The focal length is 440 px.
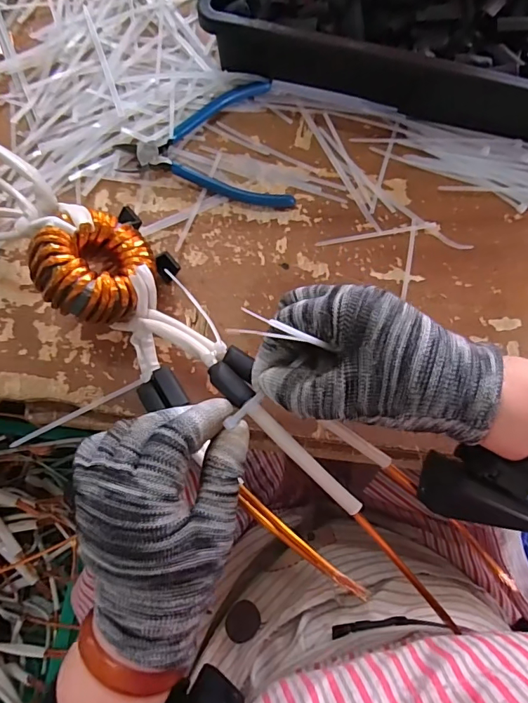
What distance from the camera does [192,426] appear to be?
0.228 metres

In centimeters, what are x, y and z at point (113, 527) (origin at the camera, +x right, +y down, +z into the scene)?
(-7.0, 8.2, 20.6)

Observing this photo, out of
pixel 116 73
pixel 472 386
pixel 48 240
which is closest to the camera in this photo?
pixel 472 386

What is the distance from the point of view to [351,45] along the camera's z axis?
1.156ft

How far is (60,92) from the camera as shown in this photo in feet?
1.288

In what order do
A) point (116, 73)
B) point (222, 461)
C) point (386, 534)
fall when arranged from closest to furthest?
point (222, 461) → point (116, 73) → point (386, 534)

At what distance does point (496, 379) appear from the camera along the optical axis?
8.08 inches

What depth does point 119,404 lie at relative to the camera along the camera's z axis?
0.329 meters

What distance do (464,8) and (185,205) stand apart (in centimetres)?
30.9

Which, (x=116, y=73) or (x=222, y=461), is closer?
(x=222, y=461)

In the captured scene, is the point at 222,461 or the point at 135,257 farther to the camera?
the point at 135,257

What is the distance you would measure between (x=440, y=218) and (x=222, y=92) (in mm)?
221

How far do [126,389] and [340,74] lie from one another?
318 millimetres

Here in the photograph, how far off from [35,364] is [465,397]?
0.295m

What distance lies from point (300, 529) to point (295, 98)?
0.409 meters

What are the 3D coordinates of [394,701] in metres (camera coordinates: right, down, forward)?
(0.055, 0.148, 0.186)

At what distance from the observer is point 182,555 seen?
21.2 cm

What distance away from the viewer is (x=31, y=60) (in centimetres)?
40.2

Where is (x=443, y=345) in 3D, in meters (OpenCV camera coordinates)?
(0.086, -0.003, 0.212)

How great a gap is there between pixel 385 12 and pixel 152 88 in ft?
0.699

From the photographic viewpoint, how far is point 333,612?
14.14 inches

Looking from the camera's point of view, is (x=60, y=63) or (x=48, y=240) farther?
(x=60, y=63)

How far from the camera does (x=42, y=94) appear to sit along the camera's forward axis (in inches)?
15.41
